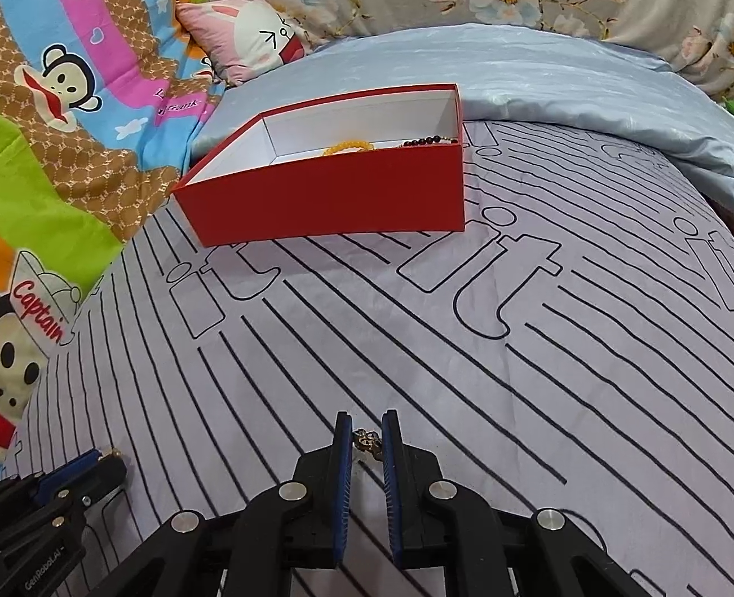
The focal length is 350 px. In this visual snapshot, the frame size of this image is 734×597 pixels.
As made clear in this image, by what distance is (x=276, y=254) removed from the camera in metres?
0.258

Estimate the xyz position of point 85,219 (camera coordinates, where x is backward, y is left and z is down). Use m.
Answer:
(-0.345, 0.370, -0.118)

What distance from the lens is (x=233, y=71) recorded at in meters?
0.763

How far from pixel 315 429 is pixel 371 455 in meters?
0.031

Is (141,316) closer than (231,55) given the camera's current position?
Yes

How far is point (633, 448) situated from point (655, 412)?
0.97 inches

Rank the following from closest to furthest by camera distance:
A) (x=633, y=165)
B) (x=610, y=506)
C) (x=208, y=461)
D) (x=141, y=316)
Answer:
(x=610, y=506) → (x=208, y=461) → (x=141, y=316) → (x=633, y=165)

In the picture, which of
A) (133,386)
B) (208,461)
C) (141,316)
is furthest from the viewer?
(141,316)

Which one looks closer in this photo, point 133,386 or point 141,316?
point 133,386

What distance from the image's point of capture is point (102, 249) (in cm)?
35.7

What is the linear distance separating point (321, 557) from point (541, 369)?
0.453 feet

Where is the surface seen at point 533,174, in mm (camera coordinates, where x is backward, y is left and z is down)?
(-272, -146, -113)

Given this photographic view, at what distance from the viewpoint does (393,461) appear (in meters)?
0.086

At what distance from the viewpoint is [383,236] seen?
0.802 ft

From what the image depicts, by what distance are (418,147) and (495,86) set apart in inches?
11.82

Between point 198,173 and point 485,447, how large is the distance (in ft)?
1.005

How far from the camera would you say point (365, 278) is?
0.721ft

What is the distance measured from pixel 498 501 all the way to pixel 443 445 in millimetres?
36

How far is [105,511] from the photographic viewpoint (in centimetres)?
13.8

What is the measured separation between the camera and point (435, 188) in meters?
0.212

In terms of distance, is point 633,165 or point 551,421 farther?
point 633,165

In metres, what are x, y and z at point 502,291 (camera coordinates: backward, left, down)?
(-0.193, -0.078, -0.005)

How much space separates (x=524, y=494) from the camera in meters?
0.118
